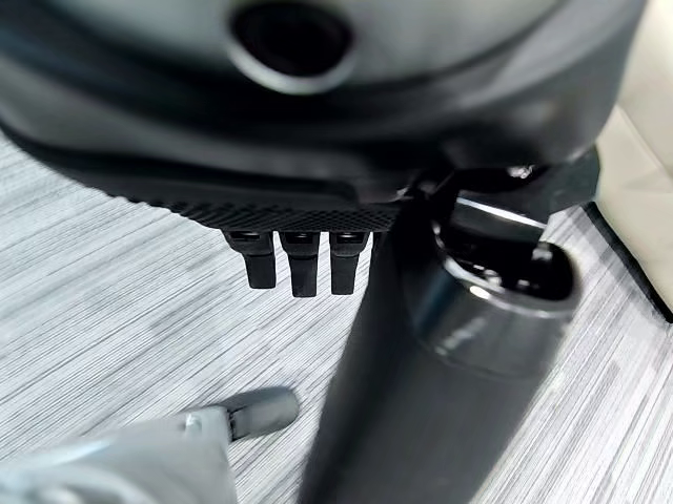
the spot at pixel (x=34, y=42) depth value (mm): 39
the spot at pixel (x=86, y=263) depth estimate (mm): 519
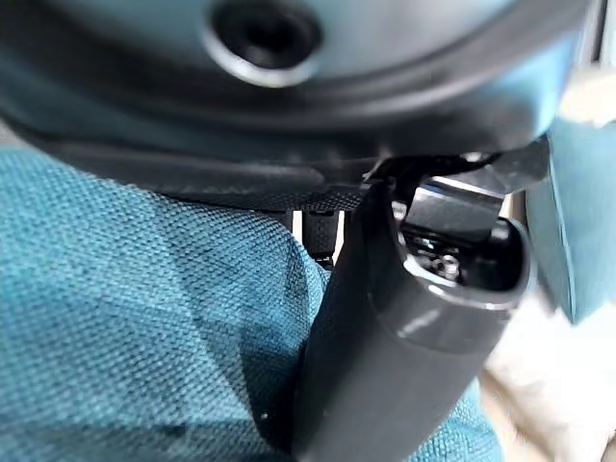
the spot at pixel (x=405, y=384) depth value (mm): 64
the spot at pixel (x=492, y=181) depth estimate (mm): 62
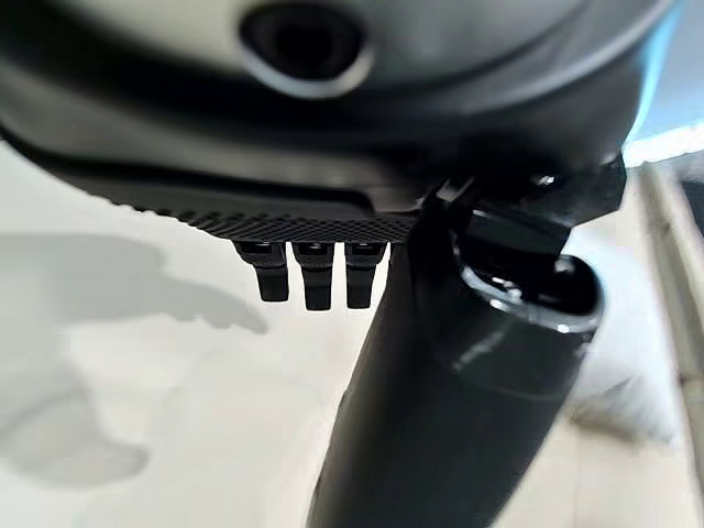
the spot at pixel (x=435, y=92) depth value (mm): 45
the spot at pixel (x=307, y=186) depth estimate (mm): 61
